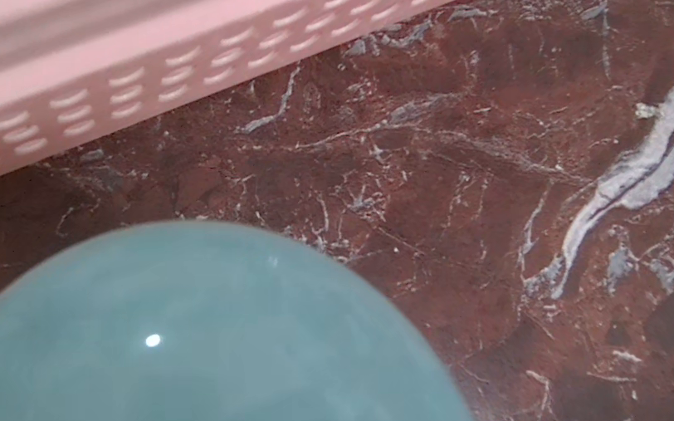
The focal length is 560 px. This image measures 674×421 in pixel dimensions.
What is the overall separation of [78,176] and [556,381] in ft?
0.563

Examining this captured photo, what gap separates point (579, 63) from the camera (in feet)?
0.777

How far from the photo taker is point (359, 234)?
198mm

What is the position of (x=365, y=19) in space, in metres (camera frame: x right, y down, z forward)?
(0.008, -0.058, 0.184)

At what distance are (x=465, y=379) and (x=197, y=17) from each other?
14.9cm

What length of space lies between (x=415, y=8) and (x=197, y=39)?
11.3 cm

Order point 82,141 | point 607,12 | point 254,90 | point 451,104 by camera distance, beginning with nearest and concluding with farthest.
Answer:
point 82,141 < point 254,90 < point 451,104 < point 607,12

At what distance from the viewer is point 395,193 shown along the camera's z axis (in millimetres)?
205

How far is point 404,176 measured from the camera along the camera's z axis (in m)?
0.206

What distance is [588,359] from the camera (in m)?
0.221

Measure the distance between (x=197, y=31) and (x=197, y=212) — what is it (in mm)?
87

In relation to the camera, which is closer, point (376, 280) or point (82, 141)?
point (82, 141)

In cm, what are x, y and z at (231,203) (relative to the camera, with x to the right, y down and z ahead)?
(-3.6, -0.2, 18.4)

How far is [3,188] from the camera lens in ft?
0.518

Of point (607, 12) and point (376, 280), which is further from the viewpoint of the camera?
point (607, 12)

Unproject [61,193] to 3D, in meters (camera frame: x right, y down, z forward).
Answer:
(-0.088, -0.005, 0.164)

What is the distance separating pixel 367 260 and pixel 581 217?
8.1cm

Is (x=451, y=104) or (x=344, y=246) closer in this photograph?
(x=344, y=246)

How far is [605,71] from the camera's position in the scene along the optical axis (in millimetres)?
240

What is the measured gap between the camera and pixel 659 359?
23.0cm

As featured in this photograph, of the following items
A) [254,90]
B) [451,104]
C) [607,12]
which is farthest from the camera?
[607,12]

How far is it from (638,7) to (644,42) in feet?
0.045

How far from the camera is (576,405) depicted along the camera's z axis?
8.54 inches
